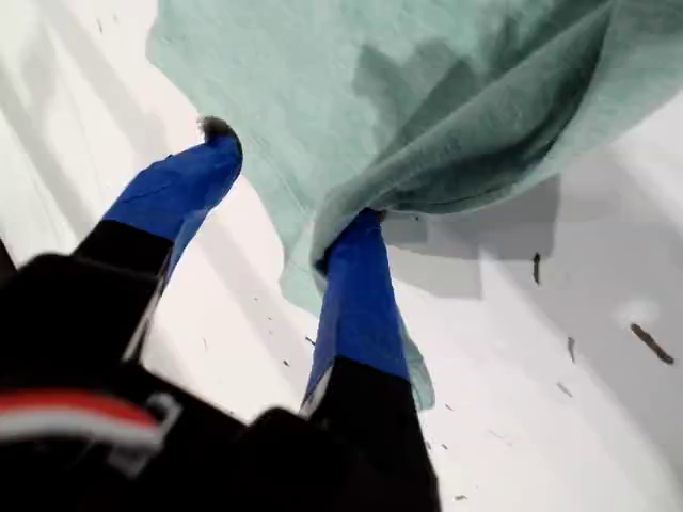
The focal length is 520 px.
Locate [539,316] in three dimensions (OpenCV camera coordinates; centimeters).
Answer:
(8.1, 2.4, 21.2)

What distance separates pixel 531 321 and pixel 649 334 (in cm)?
4.2

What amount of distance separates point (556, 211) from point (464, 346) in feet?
0.249

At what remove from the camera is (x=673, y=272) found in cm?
17.9

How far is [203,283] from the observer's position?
0.387 meters

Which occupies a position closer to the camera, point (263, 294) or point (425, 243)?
point (425, 243)

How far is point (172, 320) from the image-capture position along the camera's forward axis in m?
0.435

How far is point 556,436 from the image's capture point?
219mm

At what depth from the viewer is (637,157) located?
0.178m

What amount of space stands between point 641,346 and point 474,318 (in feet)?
0.215

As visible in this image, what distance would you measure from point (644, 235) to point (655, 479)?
92mm

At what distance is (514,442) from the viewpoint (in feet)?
0.763

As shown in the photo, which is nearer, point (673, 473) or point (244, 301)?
point (673, 473)

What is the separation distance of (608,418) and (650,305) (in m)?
0.048

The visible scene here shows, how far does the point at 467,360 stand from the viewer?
241 millimetres

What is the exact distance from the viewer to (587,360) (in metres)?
0.203

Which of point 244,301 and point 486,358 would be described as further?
point 244,301

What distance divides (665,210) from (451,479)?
0.163m

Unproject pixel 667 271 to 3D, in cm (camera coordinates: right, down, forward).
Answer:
(11.3, 0.5, 18.1)

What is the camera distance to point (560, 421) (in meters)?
0.216

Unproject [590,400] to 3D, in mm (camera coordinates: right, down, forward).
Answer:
(98, 56, 205)
